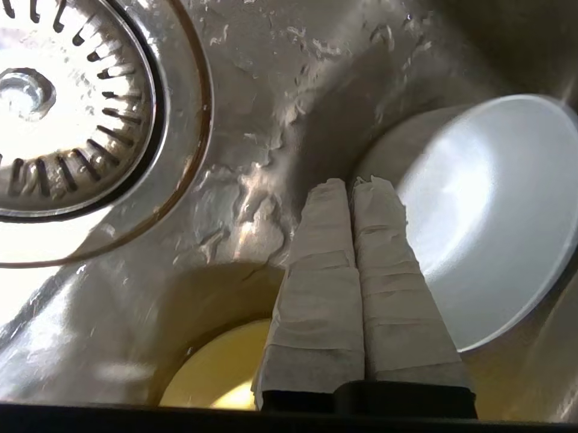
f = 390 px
Between the surface at (389,44) and the surface at (1,140), what's the distance?
(1) 24.4 centimetres
(2) 15.9 centimetres
(3) 10.4 centimetres
(4) 6.8 centimetres
2
Please report the distance between the lens and the surface at (77,248).
(1) 15.5 centimetres
(2) 27.6 centimetres
1
quick check: the surface at (379,98) or the surface at (1,140) closer to cam?
(1) the surface at (1,140)
(2) the surface at (379,98)
1
Is the surface at (12,41) more in the foreground than the surface at (556,48)?
(1) No
(2) Yes
2
Which is closest to the camera between the surface at (389,44) and the surface at (43,23)?
(1) the surface at (389,44)
(2) the surface at (43,23)
2
